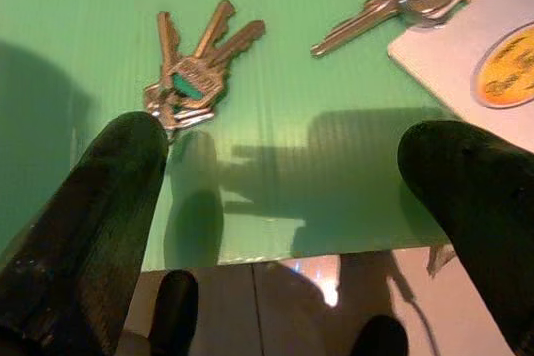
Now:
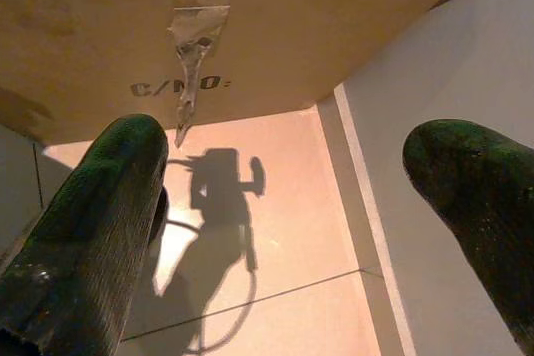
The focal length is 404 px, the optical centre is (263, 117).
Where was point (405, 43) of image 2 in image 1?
out of view
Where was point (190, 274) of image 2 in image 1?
out of view
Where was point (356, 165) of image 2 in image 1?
out of view
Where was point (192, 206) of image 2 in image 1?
out of view
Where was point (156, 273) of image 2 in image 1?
out of view
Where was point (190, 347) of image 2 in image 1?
out of view
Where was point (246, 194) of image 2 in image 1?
out of view
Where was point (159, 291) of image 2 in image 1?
out of view
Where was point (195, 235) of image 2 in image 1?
out of view
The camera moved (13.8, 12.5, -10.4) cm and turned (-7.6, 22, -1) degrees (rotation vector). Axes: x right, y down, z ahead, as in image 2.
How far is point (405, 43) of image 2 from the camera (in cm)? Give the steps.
Same point in image 1: out of view, so can't triangulate
Depth ≈ 50.8 cm
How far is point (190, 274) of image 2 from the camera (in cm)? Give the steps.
Same point in image 1: out of view, so can't triangulate
Depth ≈ 66.8 cm
